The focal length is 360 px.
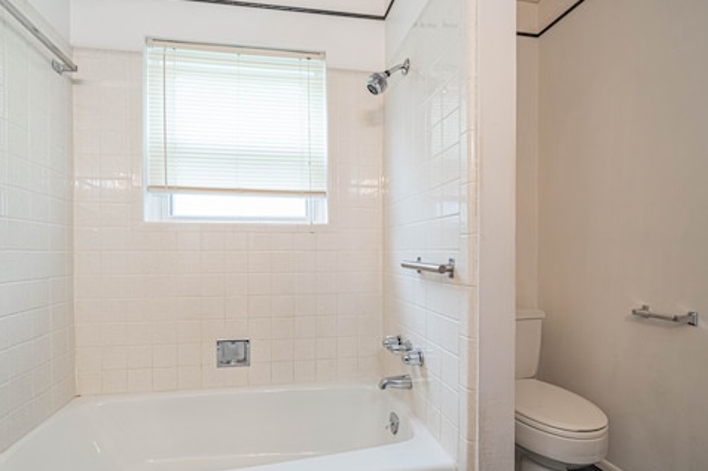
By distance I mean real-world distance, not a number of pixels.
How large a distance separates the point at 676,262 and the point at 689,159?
405 mm

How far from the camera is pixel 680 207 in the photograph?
1.55 meters

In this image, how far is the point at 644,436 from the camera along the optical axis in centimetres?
164

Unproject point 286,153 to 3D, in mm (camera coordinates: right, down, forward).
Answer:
(-351, -406, 1795)

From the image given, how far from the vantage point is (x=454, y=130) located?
117 cm

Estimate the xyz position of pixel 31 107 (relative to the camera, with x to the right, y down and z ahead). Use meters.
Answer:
(-1.20, -0.47, 1.26)

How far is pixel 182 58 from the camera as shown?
168 centimetres

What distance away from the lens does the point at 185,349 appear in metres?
1.62

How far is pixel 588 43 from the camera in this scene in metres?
1.96

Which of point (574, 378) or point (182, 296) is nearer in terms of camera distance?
point (182, 296)

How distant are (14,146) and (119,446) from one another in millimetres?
1260

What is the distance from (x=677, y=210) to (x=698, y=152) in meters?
0.23

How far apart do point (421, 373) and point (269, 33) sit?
5.55 feet

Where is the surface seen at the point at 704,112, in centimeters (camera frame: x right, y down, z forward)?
(130, -46, 148)

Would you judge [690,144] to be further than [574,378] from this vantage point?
No

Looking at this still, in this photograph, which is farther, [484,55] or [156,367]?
[156,367]

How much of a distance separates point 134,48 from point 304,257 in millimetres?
1246

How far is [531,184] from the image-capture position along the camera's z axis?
227 centimetres

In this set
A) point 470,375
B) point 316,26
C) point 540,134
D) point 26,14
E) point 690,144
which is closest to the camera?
point 470,375

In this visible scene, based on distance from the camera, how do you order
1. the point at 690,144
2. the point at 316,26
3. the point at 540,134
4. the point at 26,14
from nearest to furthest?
the point at 26,14, the point at 690,144, the point at 316,26, the point at 540,134

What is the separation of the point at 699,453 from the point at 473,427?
1.08 metres

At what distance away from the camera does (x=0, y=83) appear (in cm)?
111

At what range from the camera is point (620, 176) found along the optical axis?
1.79 m
